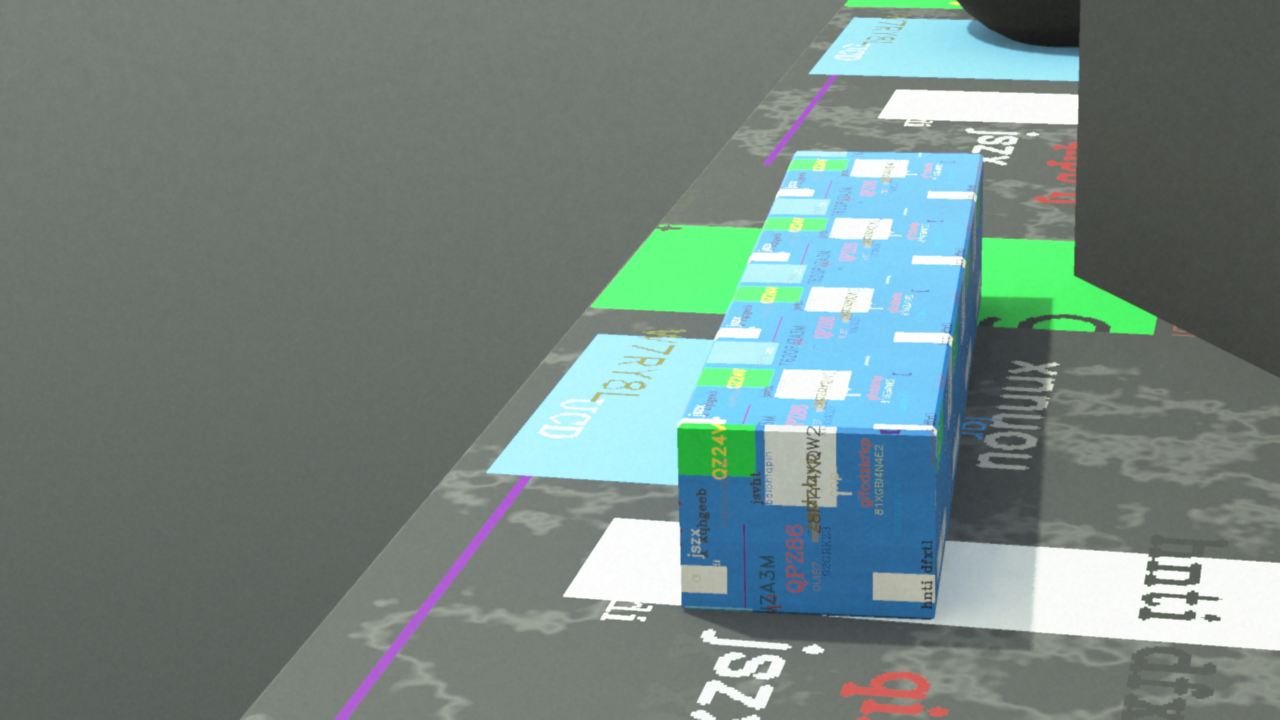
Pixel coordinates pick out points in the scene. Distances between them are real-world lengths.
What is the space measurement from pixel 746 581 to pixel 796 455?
0.085ft

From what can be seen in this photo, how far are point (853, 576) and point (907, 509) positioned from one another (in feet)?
0.053

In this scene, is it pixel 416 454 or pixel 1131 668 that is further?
pixel 416 454

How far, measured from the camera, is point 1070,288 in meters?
0.654

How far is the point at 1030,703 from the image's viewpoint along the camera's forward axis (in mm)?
442

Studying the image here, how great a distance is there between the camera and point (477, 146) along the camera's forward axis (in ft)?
13.430

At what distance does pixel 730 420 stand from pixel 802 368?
3.0 cm

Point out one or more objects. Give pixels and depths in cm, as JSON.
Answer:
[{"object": "box", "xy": [837, 394], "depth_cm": 48.0}]

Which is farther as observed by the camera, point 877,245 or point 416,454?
point 416,454

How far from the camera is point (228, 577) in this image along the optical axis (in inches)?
100.38

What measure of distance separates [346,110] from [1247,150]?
12.535 feet

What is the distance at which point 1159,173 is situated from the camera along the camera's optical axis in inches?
24.45

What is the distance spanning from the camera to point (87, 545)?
2.635 m

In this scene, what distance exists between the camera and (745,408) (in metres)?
0.475

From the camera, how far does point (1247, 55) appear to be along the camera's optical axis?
1.908 feet

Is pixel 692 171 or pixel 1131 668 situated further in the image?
pixel 692 171

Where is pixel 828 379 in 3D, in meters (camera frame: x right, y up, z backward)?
(0.034, -0.004, -0.488)

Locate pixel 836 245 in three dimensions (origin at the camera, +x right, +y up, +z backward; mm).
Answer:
(42, 24, -569)
